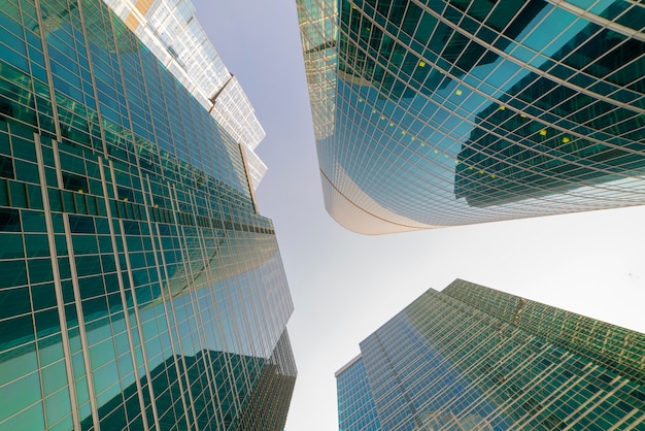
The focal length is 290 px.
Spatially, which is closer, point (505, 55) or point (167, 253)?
point (505, 55)

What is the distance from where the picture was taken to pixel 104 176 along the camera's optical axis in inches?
950

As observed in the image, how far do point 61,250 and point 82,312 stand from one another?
4.07 meters

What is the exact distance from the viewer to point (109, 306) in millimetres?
20500

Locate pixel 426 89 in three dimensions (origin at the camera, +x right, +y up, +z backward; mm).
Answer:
(10997, 13405, -31016)

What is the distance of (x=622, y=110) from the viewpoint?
71.6ft

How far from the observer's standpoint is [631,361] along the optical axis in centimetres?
5997

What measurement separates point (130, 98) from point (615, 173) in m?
56.0

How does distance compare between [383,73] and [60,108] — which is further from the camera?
[383,73]

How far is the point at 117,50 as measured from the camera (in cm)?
3328

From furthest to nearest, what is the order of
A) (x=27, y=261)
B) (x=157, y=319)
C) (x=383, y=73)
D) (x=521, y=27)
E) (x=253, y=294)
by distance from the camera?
(x=253, y=294), (x=383, y=73), (x=157, y=319), (x=521, y=27), (x=27, y=261)

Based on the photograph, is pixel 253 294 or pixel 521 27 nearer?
pixel 521 27

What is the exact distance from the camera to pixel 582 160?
102ft

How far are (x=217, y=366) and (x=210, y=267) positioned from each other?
486 inches

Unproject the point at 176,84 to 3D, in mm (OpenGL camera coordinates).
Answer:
(-24993, 22520, -50062)

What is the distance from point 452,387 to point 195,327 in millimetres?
68331

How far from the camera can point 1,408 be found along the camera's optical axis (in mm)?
12258

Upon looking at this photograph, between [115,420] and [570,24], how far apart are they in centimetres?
3684

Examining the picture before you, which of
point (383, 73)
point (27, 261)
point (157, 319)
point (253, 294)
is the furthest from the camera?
point (253, 294)

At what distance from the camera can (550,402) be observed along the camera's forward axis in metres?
52.0

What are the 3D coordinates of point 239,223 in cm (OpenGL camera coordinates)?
(-1786, -166, -6288)

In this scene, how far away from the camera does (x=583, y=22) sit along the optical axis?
16594 millimetres

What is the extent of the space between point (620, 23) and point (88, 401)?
36.1m
